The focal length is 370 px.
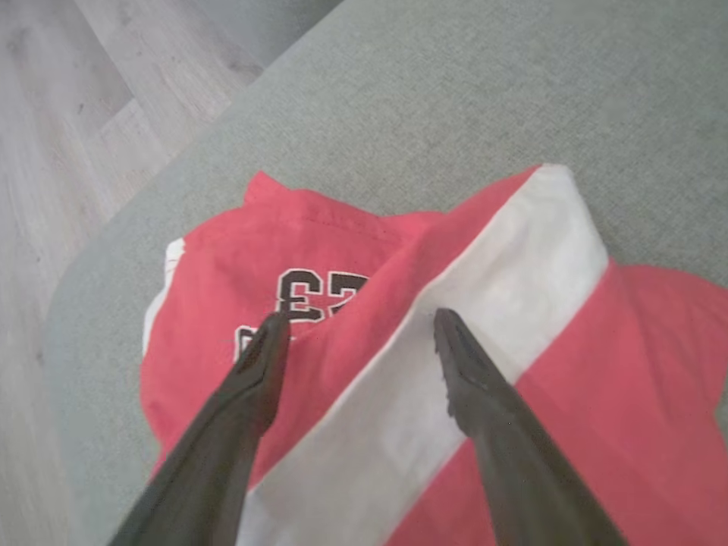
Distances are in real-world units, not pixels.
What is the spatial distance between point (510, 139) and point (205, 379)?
7.10 inches

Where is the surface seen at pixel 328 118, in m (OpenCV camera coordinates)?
(-0.023, -0.099, 0.241)

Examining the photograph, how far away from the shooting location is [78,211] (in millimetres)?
881

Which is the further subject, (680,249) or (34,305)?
(34,305)

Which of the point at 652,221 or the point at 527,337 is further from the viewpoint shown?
the point at 652,221

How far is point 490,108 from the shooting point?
0.664 ft

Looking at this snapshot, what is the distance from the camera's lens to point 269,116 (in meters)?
0.265

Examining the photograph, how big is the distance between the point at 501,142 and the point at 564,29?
0.076 meters

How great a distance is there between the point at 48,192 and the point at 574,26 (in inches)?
46.92

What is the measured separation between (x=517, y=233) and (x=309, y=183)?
148 mm

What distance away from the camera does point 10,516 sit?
2.216 ft

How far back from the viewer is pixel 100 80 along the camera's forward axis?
40.27 inches

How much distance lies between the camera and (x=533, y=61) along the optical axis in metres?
0.203

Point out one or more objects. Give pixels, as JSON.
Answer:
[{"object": "garment", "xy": [633, 393]}]

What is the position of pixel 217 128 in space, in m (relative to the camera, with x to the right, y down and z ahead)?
(-0.113, -0.111, 0.287)

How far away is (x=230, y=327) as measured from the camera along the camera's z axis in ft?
0.419

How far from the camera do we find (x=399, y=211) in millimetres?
200

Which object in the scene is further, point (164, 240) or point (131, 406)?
point (164, 240)
